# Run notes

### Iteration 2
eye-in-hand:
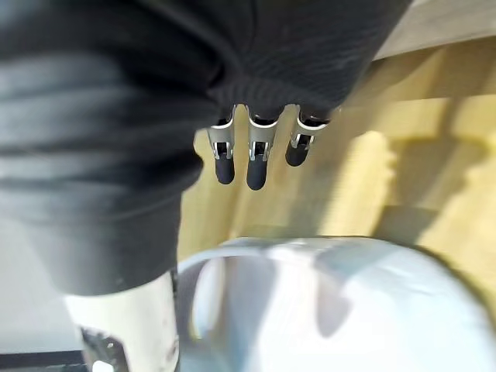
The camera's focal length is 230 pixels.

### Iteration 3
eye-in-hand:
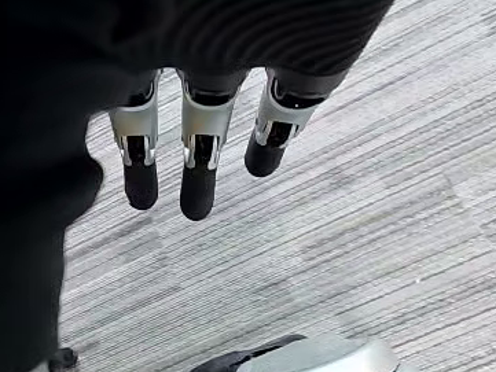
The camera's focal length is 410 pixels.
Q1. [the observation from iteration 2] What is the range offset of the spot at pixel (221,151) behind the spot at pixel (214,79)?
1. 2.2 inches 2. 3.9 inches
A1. 2

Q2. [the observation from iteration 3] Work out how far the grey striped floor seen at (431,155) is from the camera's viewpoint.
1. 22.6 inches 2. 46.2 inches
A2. 1

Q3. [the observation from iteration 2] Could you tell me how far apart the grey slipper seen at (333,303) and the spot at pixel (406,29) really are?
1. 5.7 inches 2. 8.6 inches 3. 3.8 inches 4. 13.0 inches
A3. 1

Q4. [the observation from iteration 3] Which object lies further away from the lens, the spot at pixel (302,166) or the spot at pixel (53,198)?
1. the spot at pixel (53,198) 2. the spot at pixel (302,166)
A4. 2

